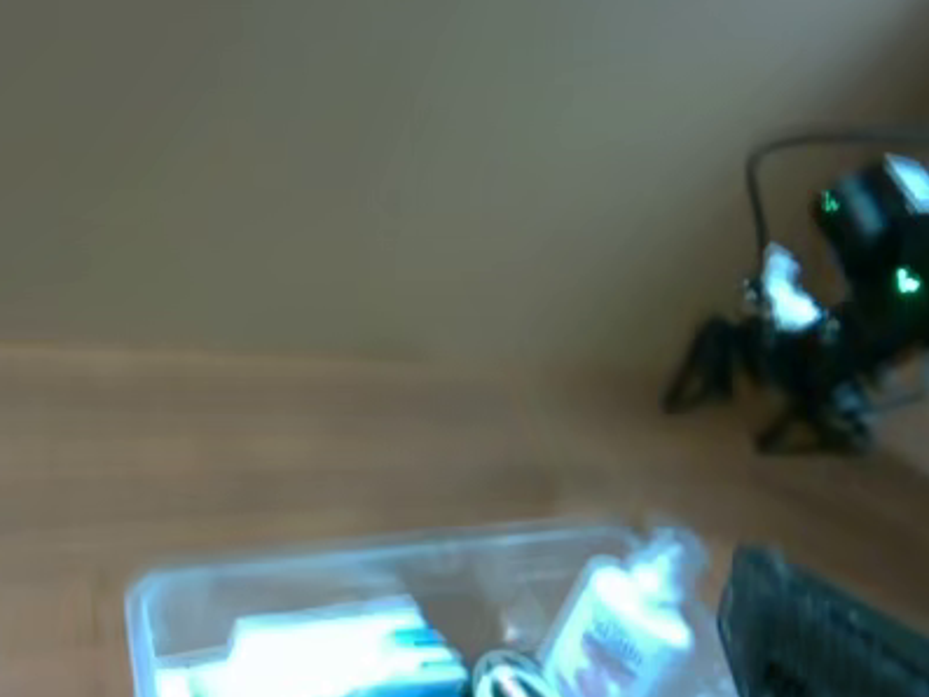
### Describe the move, relative to the hand, that would put the fingertips at the bottle @ (x=621, y=642). Use m.
Right by 0.142 m; down by 0.267 m; forward by 0.217 m

